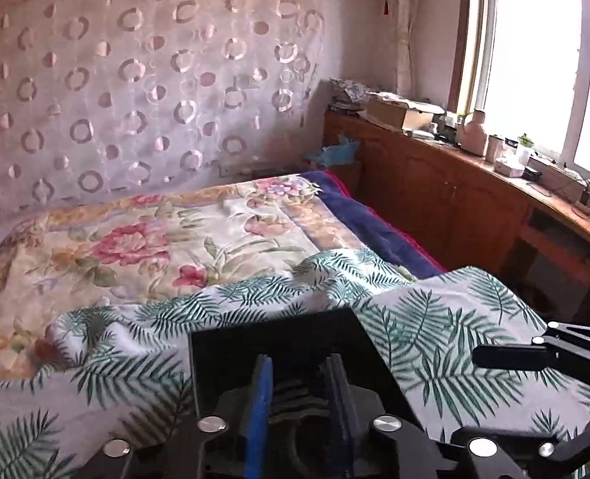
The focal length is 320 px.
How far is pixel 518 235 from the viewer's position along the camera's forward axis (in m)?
1.067

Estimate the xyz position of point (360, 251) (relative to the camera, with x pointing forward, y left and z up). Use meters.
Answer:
(0.945, -0.197, -0.033)

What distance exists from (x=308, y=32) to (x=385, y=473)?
7.259 ft

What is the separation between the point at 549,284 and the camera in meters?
1.217

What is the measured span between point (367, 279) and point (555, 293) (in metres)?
1.185

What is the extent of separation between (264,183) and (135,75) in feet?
3.429

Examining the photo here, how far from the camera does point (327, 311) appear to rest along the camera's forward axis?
235 mm

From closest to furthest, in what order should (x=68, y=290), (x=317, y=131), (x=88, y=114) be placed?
(x=68, y=290) → (x=88, y=114) → (x=317, y=131)

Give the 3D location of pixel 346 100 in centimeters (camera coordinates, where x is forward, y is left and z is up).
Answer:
(196.8, -34.0, 94.9)

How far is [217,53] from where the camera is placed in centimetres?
160.5

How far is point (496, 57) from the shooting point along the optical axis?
54.59 inches

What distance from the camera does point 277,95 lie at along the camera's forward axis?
6.217 ft

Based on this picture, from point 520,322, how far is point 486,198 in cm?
107.1

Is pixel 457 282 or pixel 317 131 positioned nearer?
pixel 457 282

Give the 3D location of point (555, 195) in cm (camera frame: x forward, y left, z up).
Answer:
(109.4, -120.1, 26.3)

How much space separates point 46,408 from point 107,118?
5.860ft

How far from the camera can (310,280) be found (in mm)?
760

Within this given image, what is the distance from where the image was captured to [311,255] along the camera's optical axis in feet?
2.820

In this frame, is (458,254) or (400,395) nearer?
(400,395)

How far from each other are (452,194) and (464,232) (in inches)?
7.27

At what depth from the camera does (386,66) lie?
186.5 centimetres

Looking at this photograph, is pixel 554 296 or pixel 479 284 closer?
pixel 479 284

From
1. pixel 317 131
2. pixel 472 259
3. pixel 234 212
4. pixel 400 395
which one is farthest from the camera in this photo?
pixel 317 131
